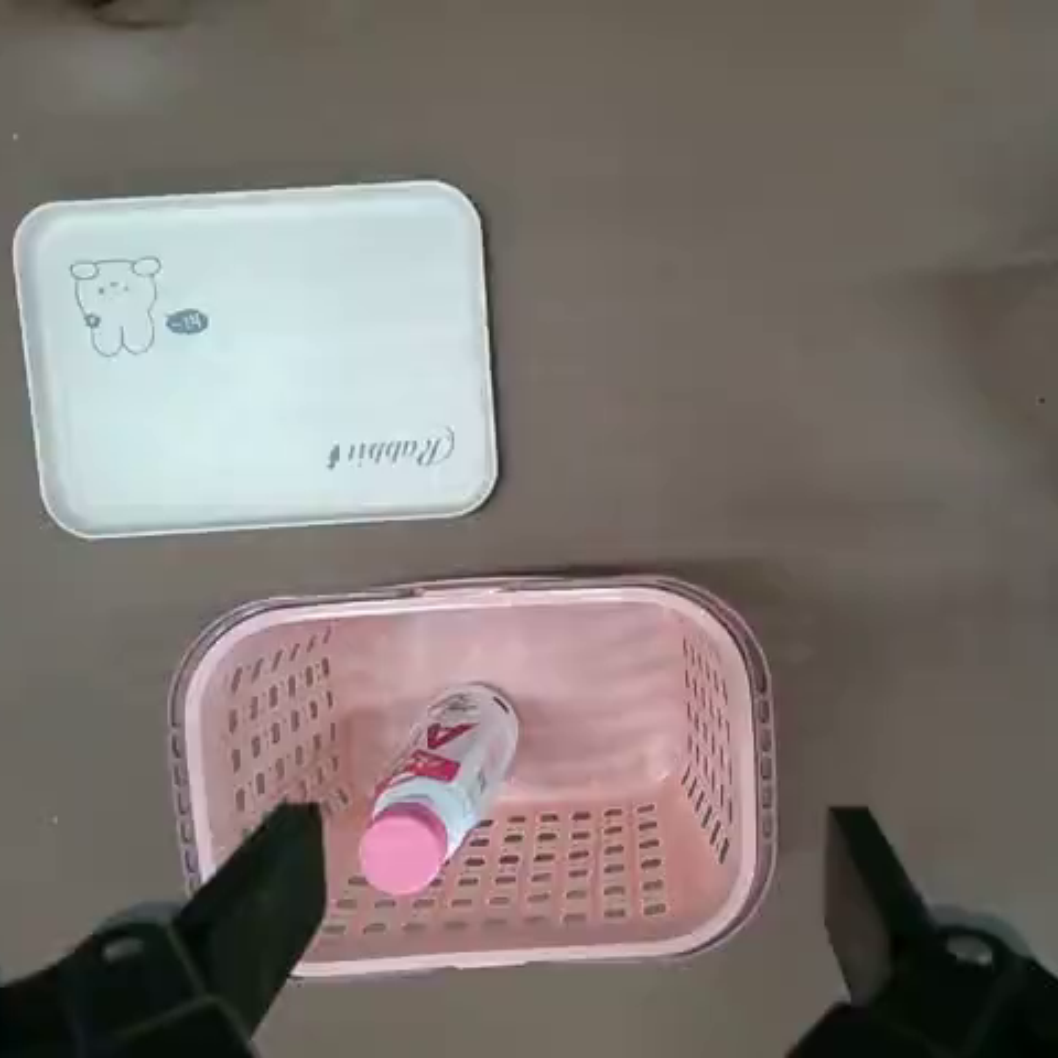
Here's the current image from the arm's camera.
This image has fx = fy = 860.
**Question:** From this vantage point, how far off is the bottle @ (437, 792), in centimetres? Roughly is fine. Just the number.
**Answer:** 42

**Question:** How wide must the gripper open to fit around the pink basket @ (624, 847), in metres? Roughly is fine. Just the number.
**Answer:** 0.20

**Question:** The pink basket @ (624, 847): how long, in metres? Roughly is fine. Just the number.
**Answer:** 0.30

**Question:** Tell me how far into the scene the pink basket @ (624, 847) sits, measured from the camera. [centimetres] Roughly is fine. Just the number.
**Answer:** 53

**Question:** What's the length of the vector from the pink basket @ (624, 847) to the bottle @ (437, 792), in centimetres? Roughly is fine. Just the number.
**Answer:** 16

